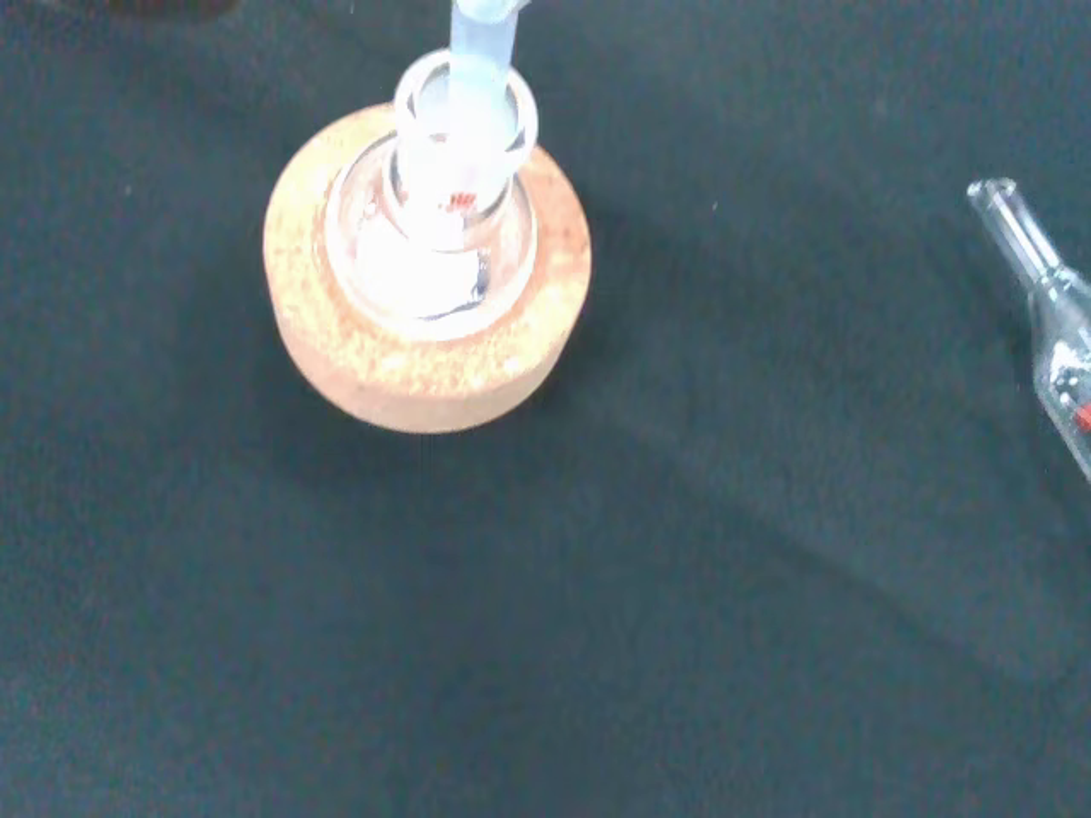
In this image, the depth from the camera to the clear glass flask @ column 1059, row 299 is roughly twenty-nine centimetres.
